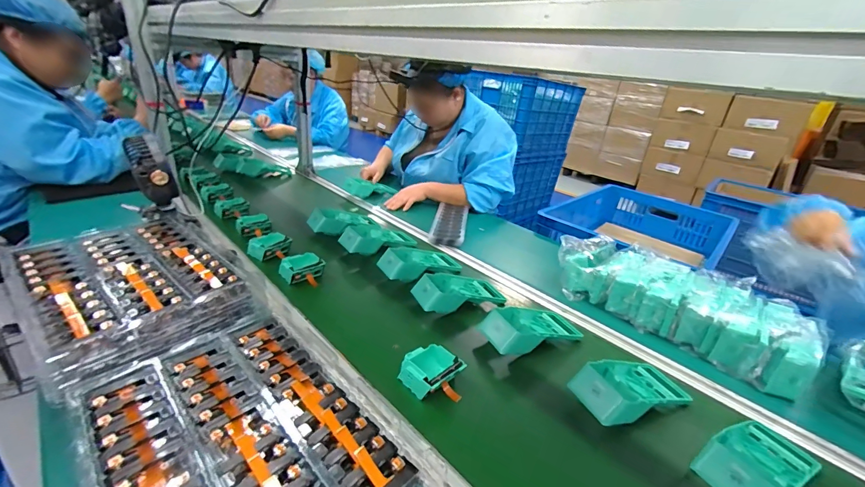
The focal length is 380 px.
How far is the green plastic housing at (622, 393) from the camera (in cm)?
57.0
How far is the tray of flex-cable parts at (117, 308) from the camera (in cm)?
62.6
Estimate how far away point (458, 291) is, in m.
0.742
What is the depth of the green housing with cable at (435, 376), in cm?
55.8
